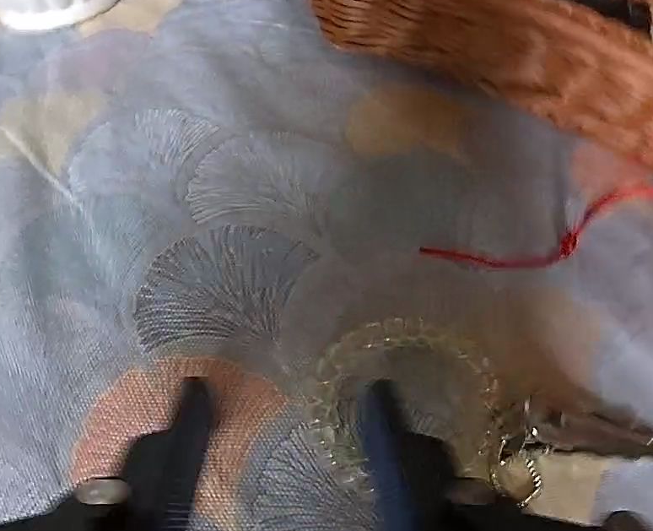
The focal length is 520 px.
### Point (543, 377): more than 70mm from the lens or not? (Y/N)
Y

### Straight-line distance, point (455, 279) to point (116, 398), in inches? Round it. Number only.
4

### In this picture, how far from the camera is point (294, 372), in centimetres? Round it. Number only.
14

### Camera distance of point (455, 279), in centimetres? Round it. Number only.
16

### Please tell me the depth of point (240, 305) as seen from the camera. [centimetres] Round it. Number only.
15

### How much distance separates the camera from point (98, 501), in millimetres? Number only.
75

